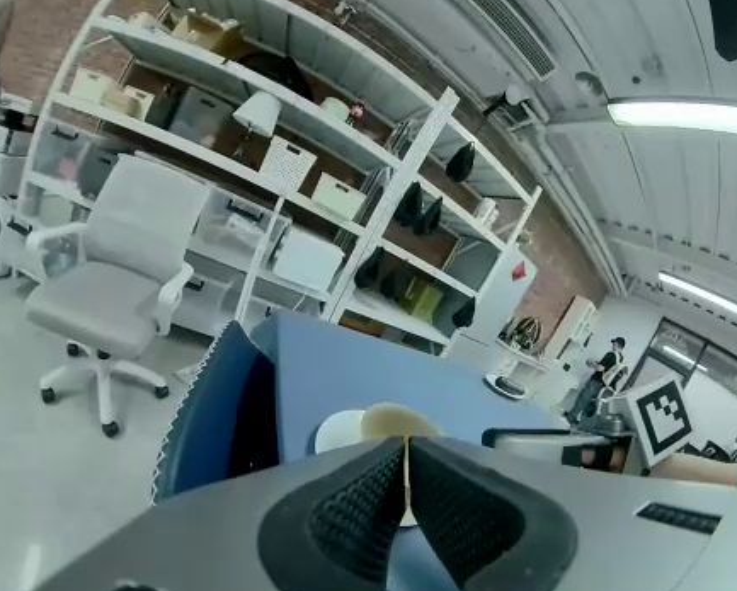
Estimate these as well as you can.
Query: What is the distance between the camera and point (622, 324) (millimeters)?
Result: From where the picture was taken, point (622, 324) is about 3193 millimeters away.
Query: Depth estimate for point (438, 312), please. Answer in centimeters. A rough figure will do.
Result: Point (438, 312) sits 206 centimeters from the camera.
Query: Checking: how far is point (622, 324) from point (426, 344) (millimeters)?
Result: Point (426, 344) lies at a distance from point (622, 324) of about 4028 millimeters.
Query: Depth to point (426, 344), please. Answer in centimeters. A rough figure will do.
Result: Point (426, 344) is at a depth of 210 centimeters.
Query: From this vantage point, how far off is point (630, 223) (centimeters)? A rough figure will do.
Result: From the lens, point (630, 223) is about 218 centimeters away.
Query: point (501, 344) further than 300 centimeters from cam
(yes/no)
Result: no
